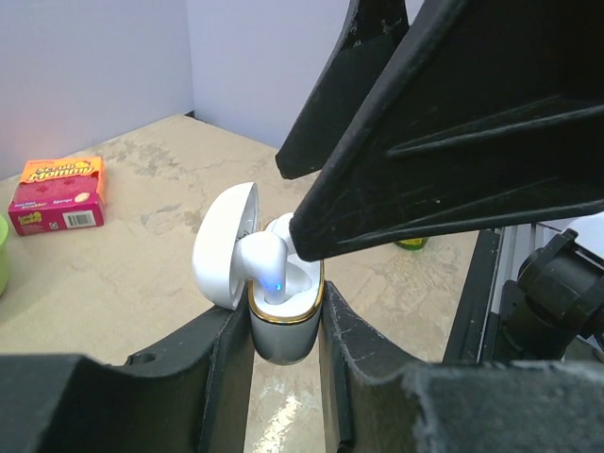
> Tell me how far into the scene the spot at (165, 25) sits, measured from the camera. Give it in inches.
29.2 in
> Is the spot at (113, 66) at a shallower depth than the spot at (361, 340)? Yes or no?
no
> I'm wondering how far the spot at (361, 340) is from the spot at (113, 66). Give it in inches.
30.5 in
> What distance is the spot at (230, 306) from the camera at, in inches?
4.1 in
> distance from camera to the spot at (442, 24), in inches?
2.9 in
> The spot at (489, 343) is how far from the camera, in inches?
17.4 in
